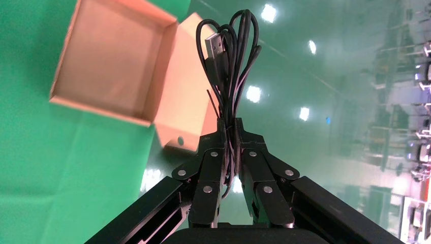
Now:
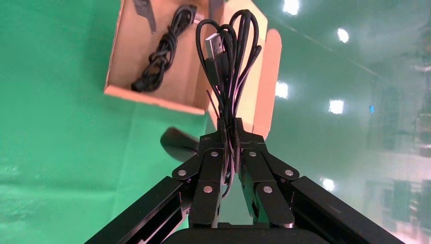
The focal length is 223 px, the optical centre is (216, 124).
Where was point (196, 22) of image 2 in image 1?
[149, 40]
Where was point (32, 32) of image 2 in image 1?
out of view
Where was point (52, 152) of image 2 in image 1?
out of view
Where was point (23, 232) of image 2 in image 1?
out of view
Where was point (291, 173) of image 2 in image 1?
on the gripper
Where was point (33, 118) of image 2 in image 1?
out of view
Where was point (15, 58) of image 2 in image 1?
out of view
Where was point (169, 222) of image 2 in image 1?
on the gripper
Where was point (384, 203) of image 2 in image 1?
hidden
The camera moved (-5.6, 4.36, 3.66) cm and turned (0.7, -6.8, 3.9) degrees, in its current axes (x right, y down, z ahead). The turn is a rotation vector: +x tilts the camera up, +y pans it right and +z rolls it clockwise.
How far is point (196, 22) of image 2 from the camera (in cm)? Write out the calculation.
In image 1: (149, 40)
Lens distortion: small
Without the rotation = (149, 40) rotated by (-0.7, 6.8, -3.9) degrees = (172, 49)
Parallax in y = 49 - 22 = 27 px
Pixels from centre = 49 - 124 = -75 px
Depth = (focal length * move down - pixels from centre * move ahead) / parallax = (223 * 4.36 - (-75) * 3.66) / 27 = (972.28 - (-274.5)) / 27 = 1246.78 / 27 = 46.2 cm
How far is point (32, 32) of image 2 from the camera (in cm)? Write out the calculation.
In image 1: out of view, so can't triangulate
Depth ~ 32.2 cm
